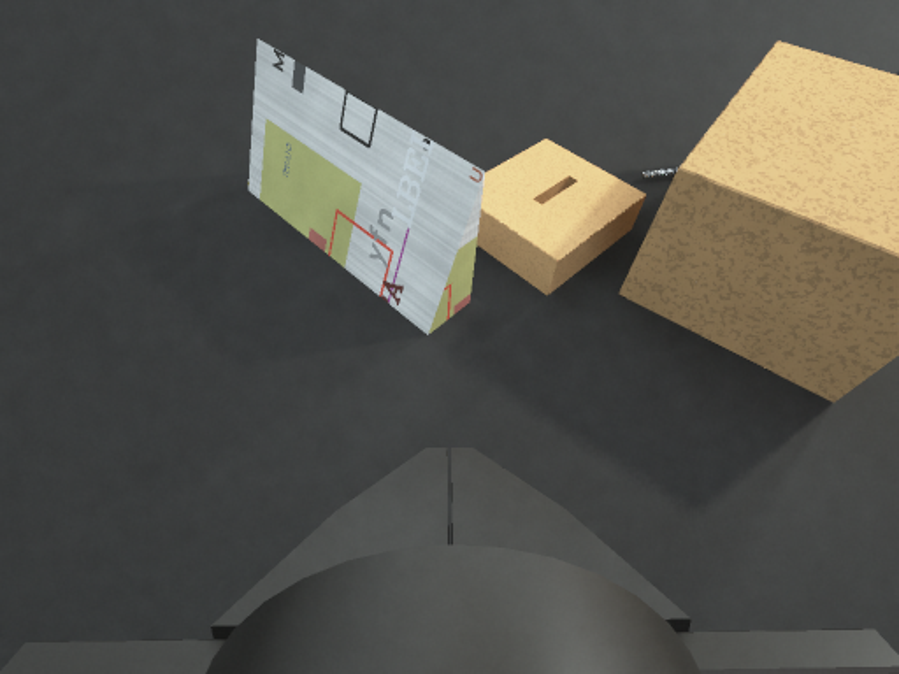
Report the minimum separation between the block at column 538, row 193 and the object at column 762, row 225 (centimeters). 1.5 cm
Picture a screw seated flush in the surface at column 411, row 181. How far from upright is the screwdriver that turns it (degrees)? 69°
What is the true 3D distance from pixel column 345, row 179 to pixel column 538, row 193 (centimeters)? 10.1 cm
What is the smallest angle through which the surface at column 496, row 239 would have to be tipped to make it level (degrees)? 90°
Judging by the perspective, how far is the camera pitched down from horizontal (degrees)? 53°
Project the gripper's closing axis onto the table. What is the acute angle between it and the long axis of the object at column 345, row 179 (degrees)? 44°
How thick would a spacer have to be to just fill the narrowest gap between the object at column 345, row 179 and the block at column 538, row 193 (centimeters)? 3.3 cm
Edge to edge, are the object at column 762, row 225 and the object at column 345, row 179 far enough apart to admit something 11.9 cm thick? no
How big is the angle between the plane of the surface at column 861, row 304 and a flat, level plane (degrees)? 90°
